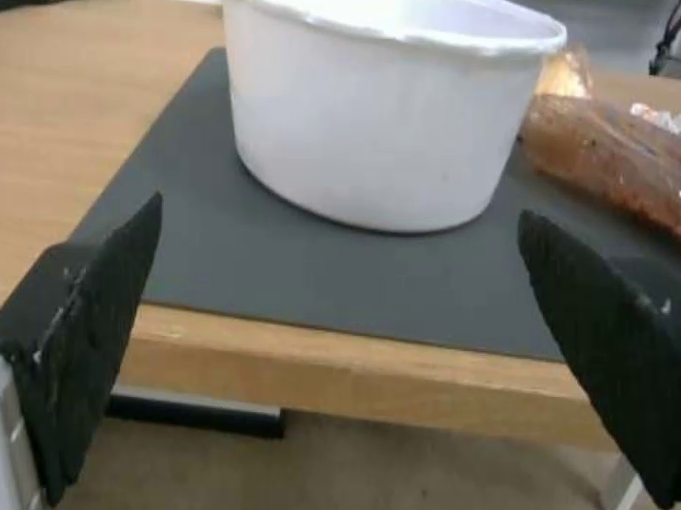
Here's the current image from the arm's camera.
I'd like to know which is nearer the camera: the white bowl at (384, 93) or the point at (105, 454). The white bowl at (384, 93)
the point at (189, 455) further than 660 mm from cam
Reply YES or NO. YES
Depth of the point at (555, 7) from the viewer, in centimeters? 282.9 cm
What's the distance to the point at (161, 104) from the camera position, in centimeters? 38.6 cm
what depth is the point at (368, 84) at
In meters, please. 0.229 m
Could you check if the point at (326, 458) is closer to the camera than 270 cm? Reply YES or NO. YES
